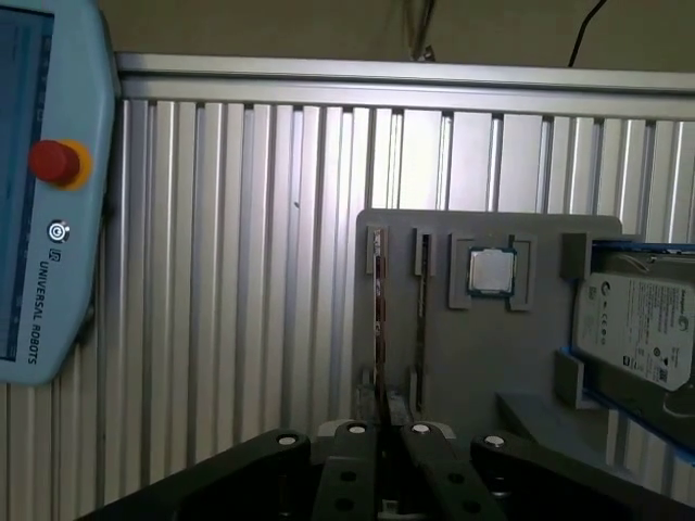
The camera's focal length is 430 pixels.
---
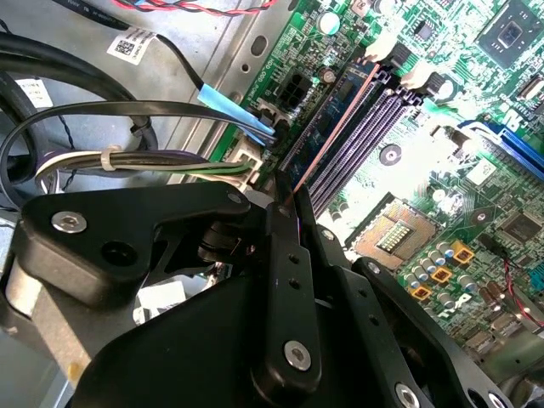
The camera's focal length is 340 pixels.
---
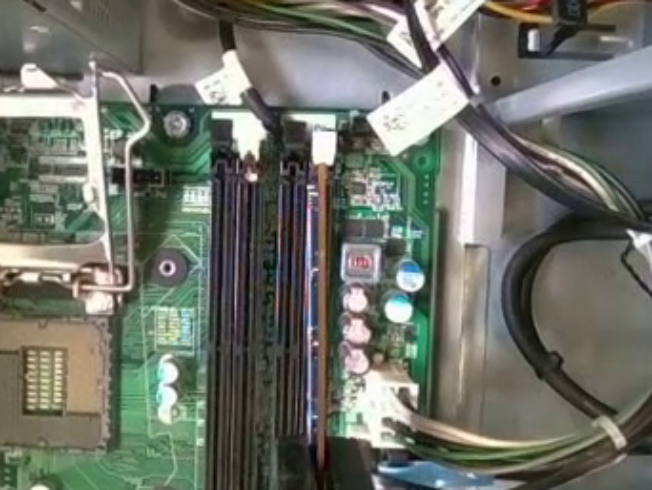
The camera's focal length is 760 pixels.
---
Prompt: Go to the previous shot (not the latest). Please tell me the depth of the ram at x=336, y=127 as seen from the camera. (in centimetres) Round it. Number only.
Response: 16

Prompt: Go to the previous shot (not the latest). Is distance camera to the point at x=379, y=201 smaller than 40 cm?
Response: Yes

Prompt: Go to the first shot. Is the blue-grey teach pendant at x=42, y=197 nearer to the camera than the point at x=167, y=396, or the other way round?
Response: blue-grey teach pendant at x=42, y=197

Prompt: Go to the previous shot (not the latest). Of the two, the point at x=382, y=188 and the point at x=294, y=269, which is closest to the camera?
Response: point at x=294, y=269

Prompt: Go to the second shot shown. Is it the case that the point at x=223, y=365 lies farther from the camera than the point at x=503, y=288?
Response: No

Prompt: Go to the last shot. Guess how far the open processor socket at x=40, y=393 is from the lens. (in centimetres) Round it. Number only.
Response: 23

